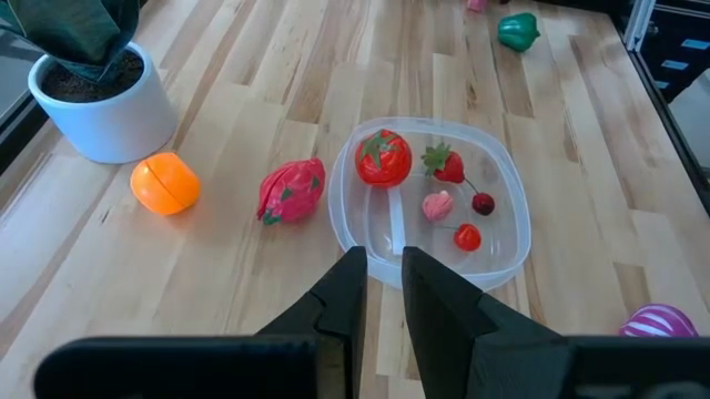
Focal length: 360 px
Is the gap between the gripper fingertips and the strawberry seen at (446, 164) at most 20 inches, measured in a straight line? Write 1 for yes and 0 for no. Answer: 1
in this photo, which way does the strawberry seen at (446, 164) have to slide to end up at the magenta fruit seen at (291, 190): right or left? Answer: left
To put the tupperware where the magenta fruit seen at (291, 190) is, should it go right or left in the photo? Answer: left
Is the tomato seen at (382, 157) situated farther than 18 inches from the tips of the gripper's fingers, straight-line? Write 1 for yes and 0 for no. Answer: 0
